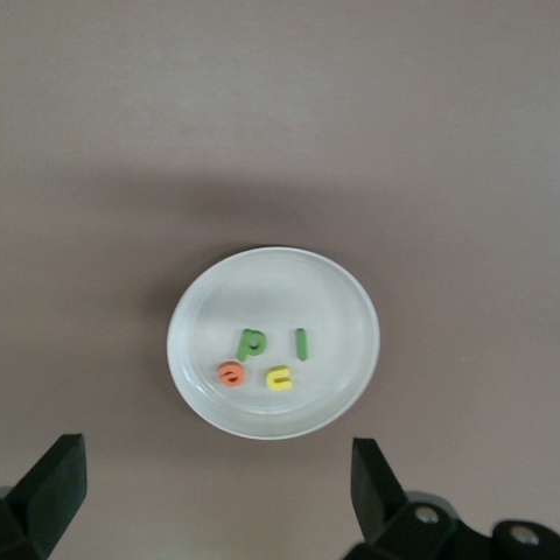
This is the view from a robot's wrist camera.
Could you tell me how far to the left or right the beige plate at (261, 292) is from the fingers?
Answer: 2.2 centimeters to the right
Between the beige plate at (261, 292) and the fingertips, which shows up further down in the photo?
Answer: The fingertips
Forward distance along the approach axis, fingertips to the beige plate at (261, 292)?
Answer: Approximately 27.0 centimeters
